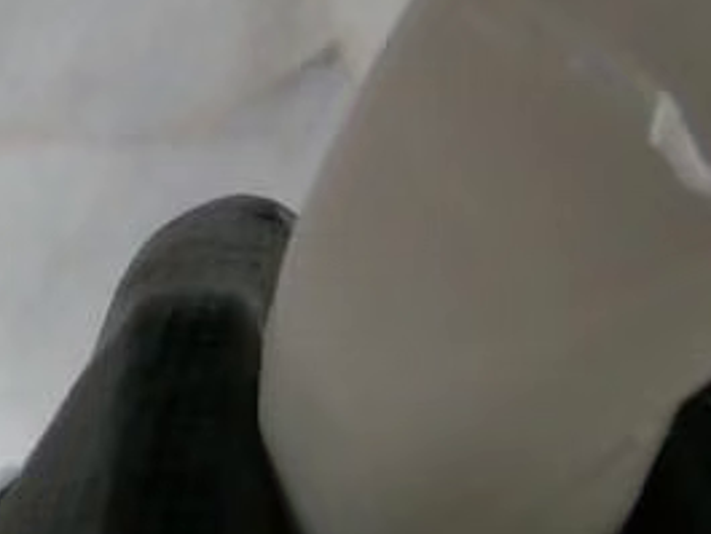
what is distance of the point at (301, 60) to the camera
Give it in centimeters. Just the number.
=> 66.0
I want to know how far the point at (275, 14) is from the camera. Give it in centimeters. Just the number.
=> 65.6
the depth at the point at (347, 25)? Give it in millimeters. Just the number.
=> 663
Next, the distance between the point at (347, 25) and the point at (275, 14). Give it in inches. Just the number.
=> 1.8
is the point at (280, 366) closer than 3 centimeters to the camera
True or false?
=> false
